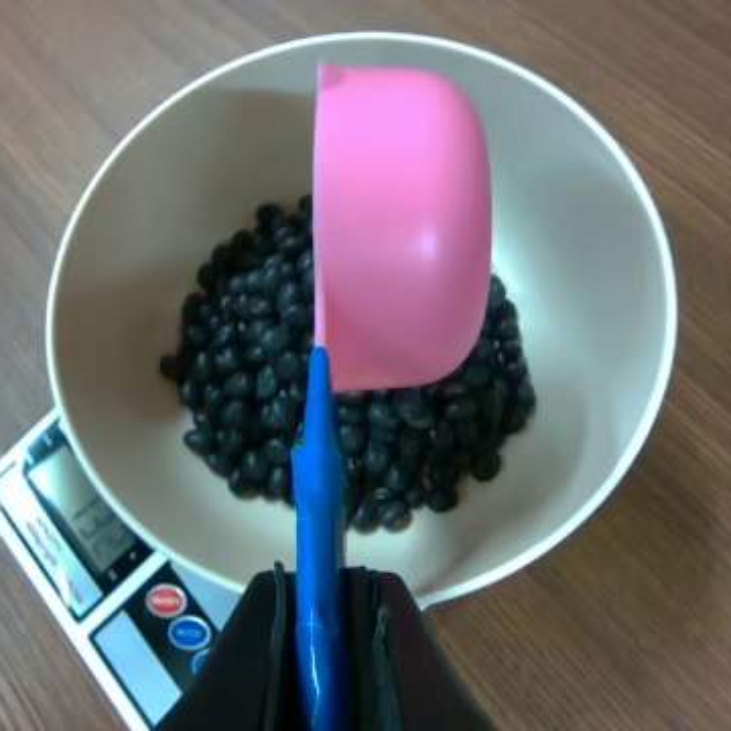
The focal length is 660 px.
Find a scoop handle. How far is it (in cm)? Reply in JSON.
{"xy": [319, 463], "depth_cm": 9.0}
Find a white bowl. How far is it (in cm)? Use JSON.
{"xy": [214, 155], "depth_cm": 22.1}
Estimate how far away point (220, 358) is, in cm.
22.0
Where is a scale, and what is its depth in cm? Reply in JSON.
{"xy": [139, 610], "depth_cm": 23.8}
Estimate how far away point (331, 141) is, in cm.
12.7
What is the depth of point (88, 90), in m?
0.341
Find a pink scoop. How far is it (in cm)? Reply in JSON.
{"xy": [401, 155], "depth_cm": 12.6}
